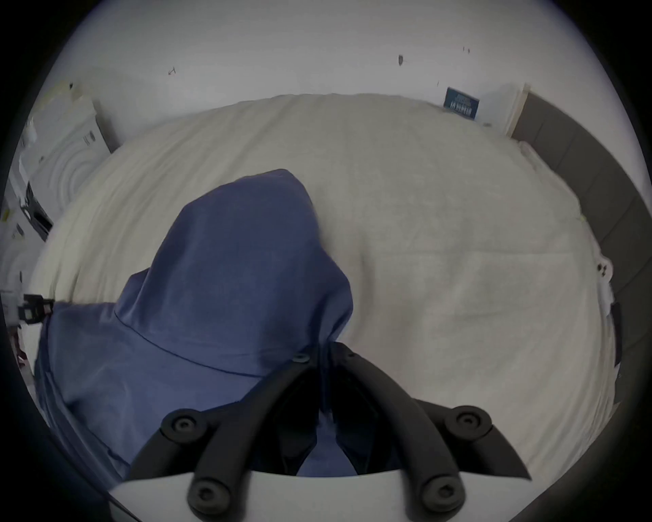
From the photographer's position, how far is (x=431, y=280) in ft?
0.439

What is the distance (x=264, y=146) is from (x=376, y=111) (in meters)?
0.307

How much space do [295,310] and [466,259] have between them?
150mm

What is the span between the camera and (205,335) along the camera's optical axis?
11.1 cm

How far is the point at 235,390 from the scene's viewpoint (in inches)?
3.91

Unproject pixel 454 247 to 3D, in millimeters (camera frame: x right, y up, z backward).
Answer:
(116, 13, -150)

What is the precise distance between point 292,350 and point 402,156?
265 mm

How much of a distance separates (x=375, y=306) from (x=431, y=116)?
0.586 metres

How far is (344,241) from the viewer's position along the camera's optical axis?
5.93 inches

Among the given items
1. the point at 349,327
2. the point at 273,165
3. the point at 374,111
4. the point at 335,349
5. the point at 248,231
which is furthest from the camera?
the point at 374,111

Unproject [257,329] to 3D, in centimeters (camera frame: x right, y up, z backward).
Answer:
(-4.5, -4.4, -11.6)

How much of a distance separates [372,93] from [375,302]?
824mm

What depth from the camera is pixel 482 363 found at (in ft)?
0.326

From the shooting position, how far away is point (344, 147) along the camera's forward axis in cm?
23.5

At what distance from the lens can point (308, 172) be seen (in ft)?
0.653

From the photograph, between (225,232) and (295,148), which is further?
(295,148)

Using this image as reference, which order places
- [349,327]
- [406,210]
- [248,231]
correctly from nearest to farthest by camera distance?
[349,327]
[248,231]
[406,210]

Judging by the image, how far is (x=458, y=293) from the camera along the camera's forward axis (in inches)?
5.03

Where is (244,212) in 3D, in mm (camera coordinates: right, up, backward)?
(-68, 40, -148)

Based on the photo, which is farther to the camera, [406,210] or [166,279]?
[406,210]

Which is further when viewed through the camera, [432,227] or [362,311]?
[432,227]

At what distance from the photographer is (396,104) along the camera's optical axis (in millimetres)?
441
